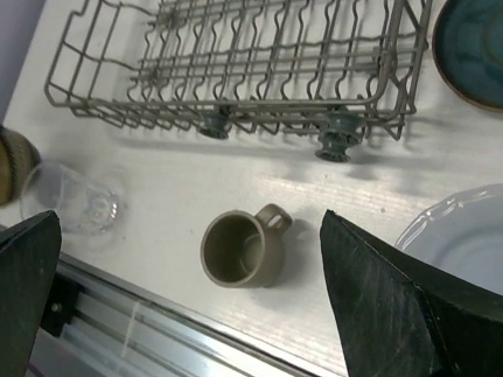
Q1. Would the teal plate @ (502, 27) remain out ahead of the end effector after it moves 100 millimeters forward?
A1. Yes

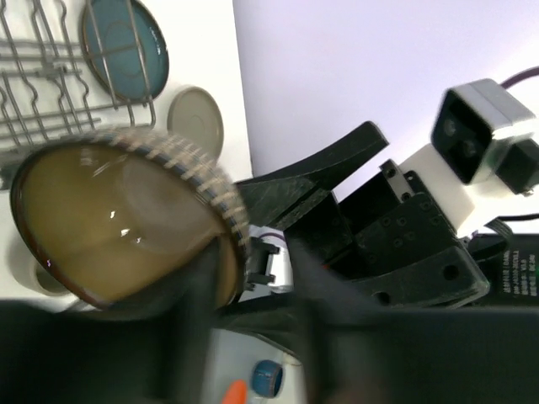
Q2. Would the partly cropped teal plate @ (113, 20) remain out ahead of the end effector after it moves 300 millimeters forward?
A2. Yes

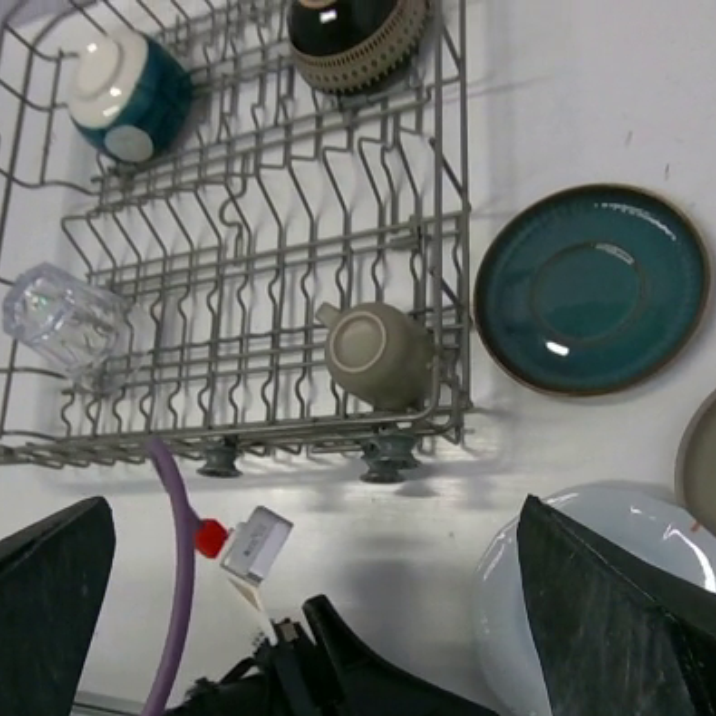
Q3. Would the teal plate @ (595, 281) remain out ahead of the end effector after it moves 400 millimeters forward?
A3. No

